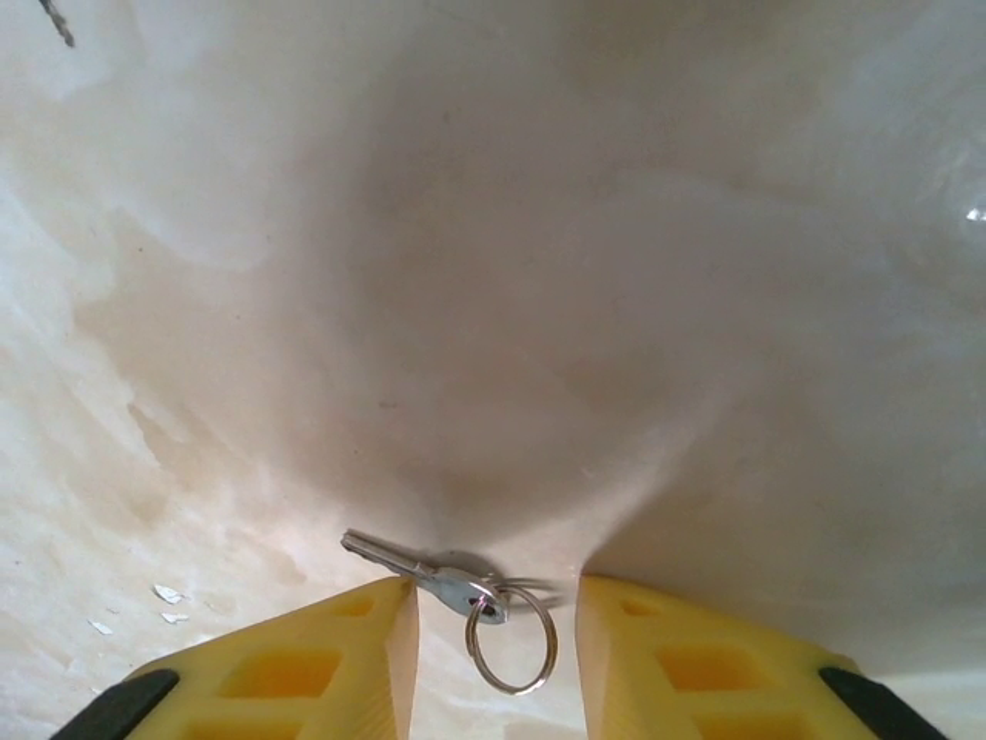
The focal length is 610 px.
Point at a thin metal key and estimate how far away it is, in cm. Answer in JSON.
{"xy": [459, 589], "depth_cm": 9.6}
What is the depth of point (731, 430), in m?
0.066
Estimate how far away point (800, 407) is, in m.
0.062
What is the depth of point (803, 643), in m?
0.069
